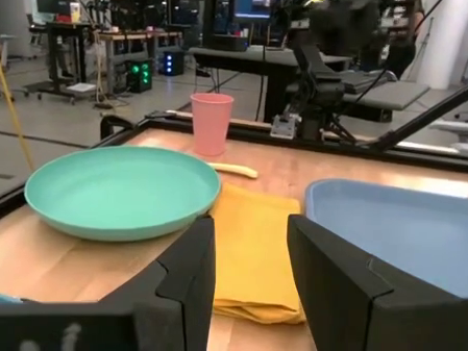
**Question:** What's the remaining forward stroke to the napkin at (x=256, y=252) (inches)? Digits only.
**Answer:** 8.4

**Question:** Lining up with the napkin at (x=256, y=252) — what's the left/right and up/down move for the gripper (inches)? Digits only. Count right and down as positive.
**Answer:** +1.2, +6.1

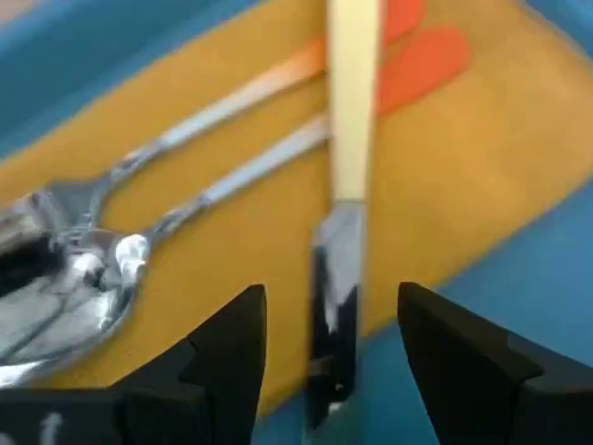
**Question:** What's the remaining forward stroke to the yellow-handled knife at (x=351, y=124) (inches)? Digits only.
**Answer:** 1.3

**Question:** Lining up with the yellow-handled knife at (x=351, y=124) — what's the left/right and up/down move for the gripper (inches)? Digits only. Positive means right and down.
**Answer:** +0.3, -1.7

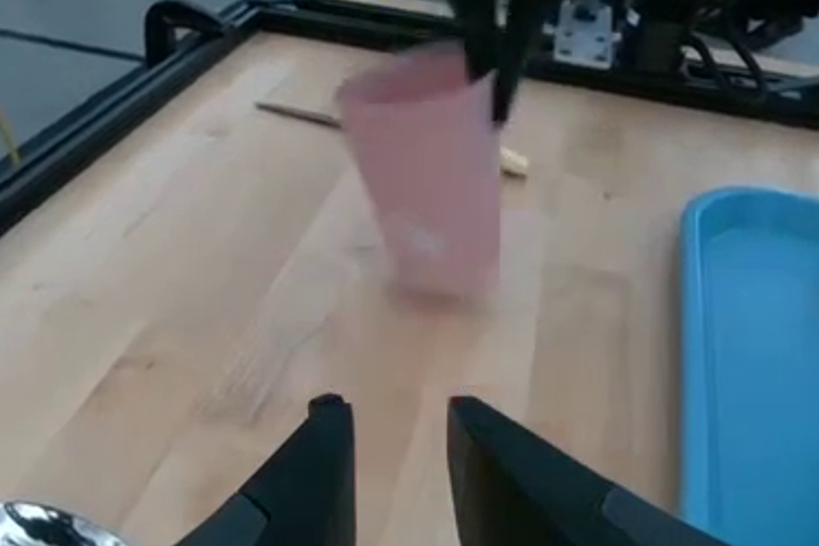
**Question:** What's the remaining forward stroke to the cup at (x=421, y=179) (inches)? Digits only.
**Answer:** 8.8

